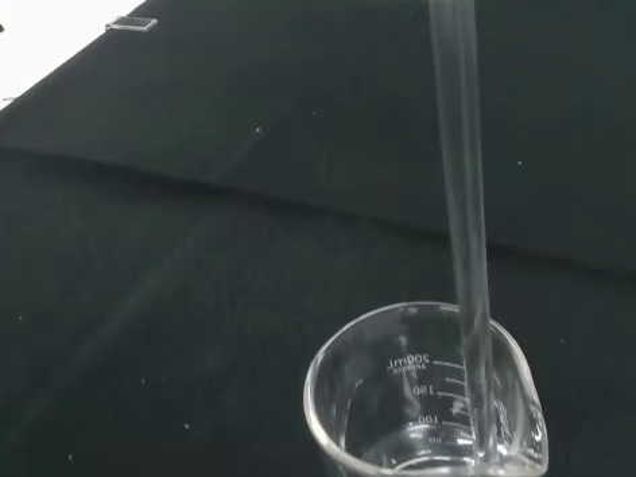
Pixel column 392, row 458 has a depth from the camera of thirty centimetres.
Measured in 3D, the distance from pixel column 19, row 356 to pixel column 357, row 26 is thirty-six centimetres.
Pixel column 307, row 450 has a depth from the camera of thirty-five centimetres.
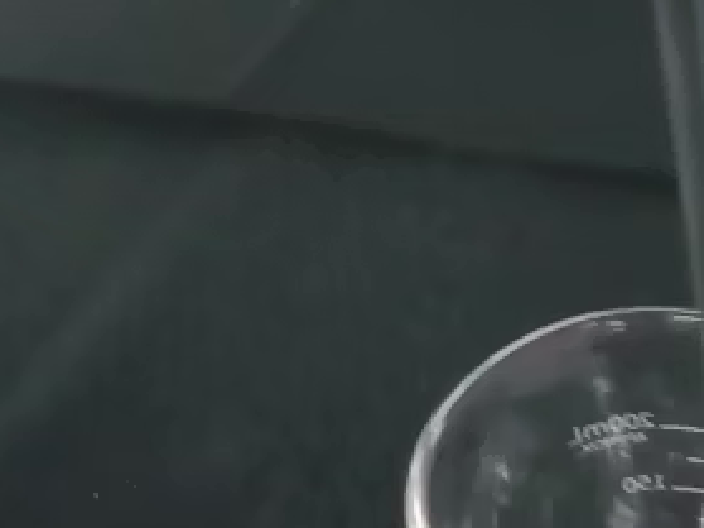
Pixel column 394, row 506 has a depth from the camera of thirty-six centimetres.
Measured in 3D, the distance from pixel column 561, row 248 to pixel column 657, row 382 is fifteen centimetres.
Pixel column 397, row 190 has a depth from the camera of forty-four centimetres.
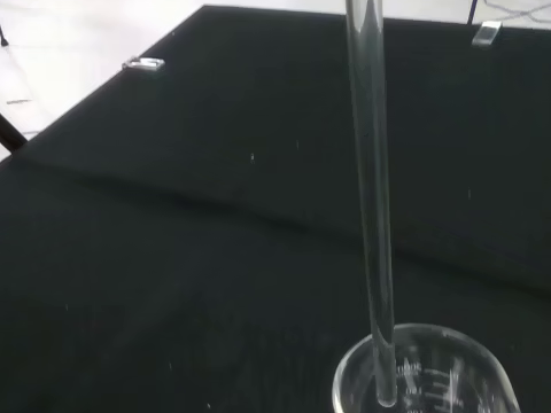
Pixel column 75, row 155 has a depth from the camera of sixty-two centimetres.
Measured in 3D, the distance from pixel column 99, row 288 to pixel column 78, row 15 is two hundred fifty-nine centimetres.
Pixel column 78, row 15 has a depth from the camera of two hundred eighty-four centimetres.
